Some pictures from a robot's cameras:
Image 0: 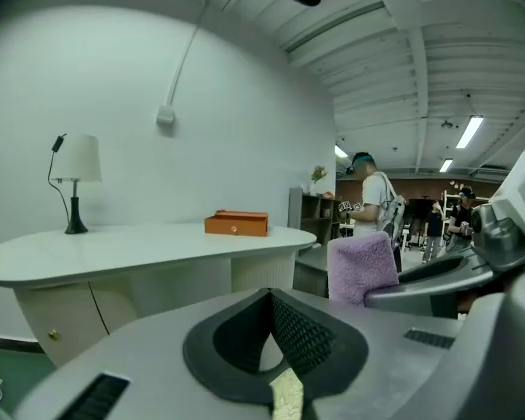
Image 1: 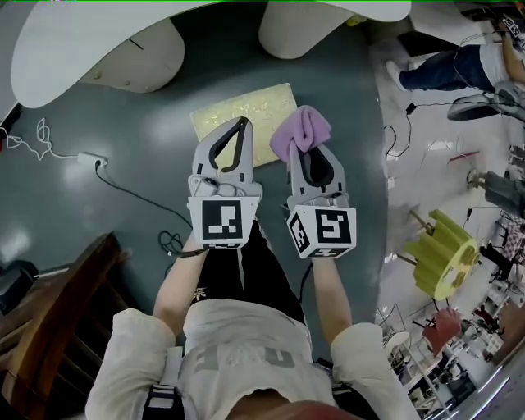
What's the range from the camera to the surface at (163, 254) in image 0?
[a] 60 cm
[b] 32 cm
b
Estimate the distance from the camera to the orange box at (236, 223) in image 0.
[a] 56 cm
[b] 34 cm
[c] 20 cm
a
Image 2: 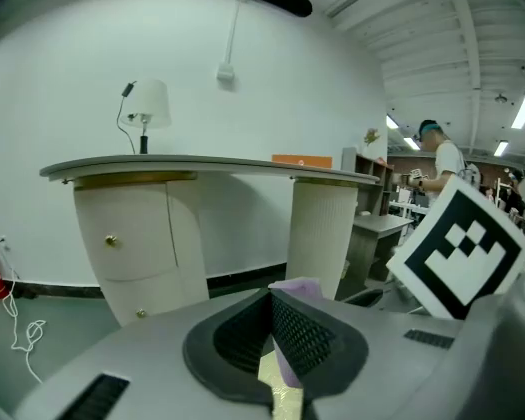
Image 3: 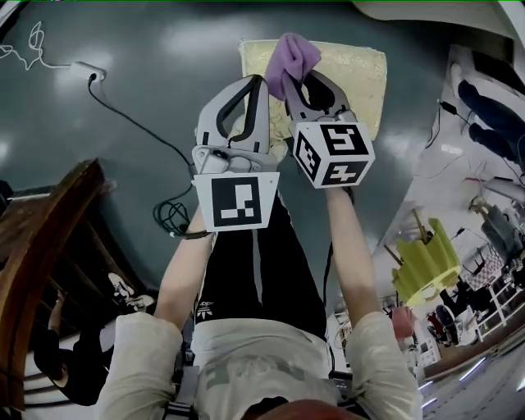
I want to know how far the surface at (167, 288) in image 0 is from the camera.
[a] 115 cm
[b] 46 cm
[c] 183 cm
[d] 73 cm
d
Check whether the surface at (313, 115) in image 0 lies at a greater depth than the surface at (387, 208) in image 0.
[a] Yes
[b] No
a
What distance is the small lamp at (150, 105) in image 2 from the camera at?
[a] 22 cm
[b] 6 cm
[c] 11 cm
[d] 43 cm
d
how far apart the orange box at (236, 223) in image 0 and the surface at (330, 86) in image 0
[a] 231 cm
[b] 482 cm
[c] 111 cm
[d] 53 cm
a
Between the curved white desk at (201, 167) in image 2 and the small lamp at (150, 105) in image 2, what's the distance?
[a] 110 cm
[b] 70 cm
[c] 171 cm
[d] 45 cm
d
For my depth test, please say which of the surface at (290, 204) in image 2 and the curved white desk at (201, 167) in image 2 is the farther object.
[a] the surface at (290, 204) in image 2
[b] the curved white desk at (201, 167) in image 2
a
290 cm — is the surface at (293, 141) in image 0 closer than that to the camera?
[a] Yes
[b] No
a
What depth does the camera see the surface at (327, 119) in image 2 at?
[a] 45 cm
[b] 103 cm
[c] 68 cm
b
